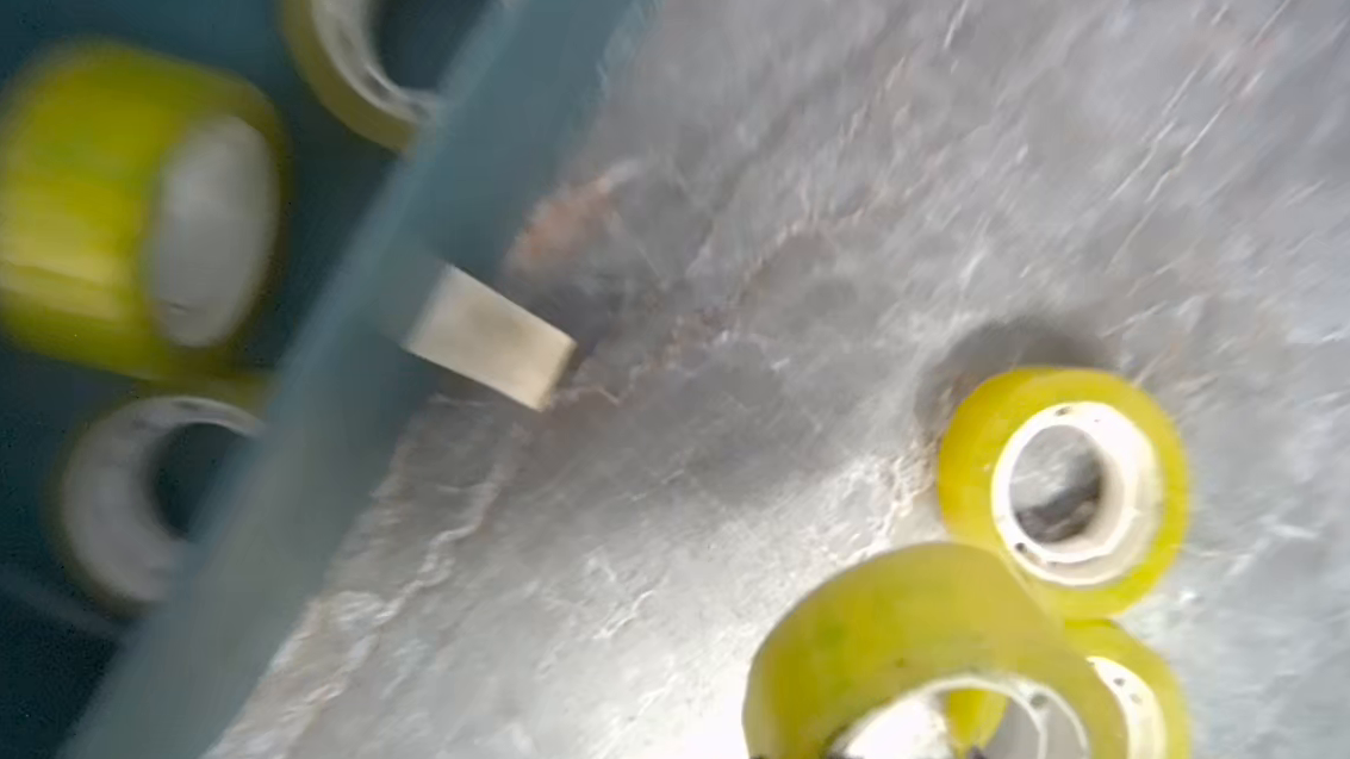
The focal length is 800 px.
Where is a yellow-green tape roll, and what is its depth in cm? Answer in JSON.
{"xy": [129, 161], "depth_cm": 11.1}
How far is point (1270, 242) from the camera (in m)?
0.183
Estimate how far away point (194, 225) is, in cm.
12.0
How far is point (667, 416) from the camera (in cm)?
17.0
